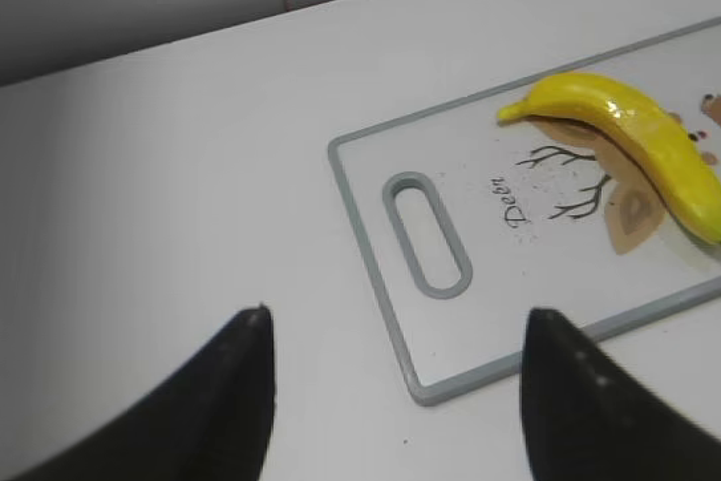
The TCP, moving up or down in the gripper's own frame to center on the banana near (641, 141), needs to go 5.9 cm down.
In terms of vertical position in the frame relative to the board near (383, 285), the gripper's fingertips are further down.
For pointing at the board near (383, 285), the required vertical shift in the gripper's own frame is down.
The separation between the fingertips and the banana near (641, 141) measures 38.3 cm.
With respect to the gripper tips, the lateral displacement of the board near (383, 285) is 0.6 cm to the left.
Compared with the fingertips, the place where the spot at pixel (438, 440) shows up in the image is lower.
